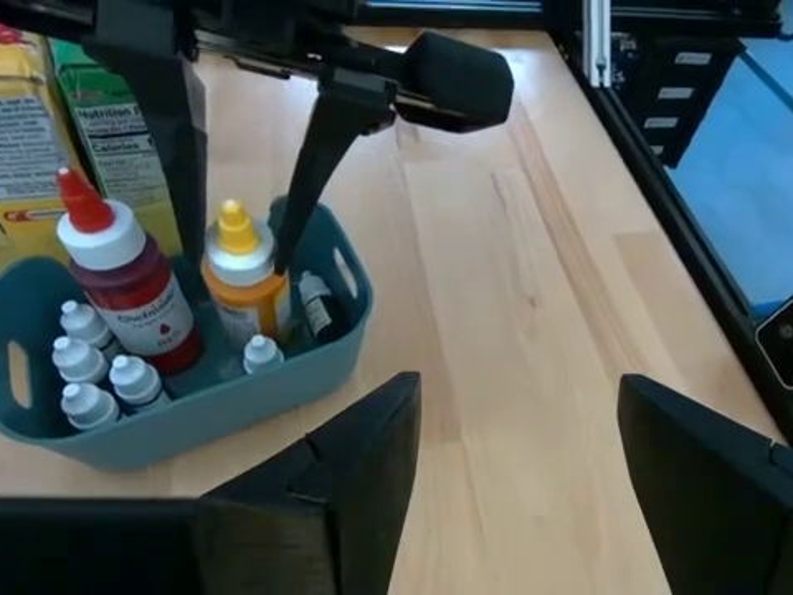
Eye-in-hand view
<question>How distant is the orange bottle at (250, 290) from the gripper fingertips? Answer in a sentence.</question>
<answer>Distance is 6.0 inches.</answer>
<question>From where this photo was taken, how far away is the red-capped bottle at (121, 265)? Answer in a sentence.</question>
<answer>The red-capped bottle at (121, 265) sits about 8.6 inches away.</answer>
<question>You're trying to reach the red-capped bottle at (121, 265). Move left or right? Answer in a sentence.</question>
<answer>Pretty sure it's left.</answer>
